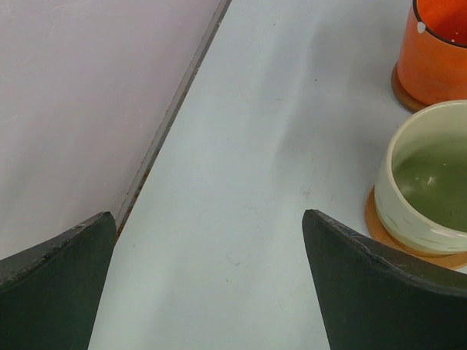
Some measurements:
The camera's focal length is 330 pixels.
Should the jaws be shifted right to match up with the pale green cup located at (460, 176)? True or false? True.
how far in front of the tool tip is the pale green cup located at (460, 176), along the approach 8.4 centimetres.
